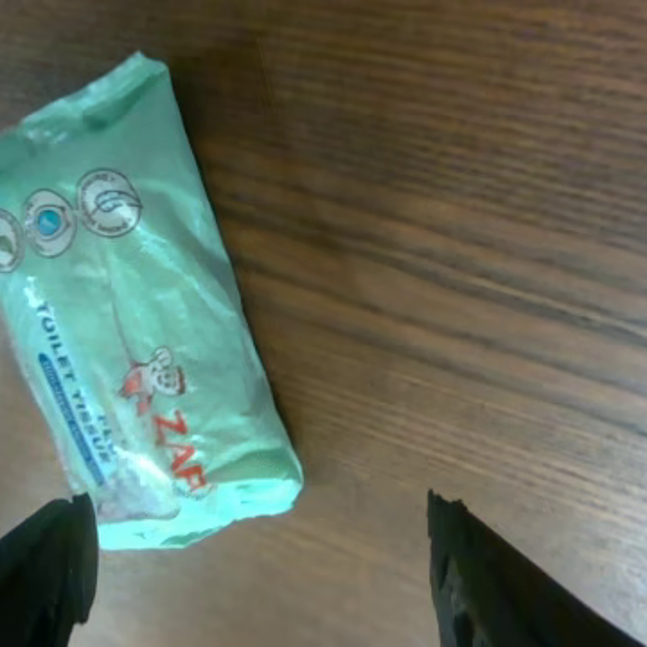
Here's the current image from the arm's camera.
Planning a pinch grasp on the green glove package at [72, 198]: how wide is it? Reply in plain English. The estimated width of the green glove package at [72, 198] is 5.5 centimetres.
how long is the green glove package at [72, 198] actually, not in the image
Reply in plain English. Measured end to end, the green glove package at [72, 198] is approximately 10.8 centimetres.
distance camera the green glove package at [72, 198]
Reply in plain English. The green glove package at [72, 198] appears at a camera distance of 12.2 centimetres.
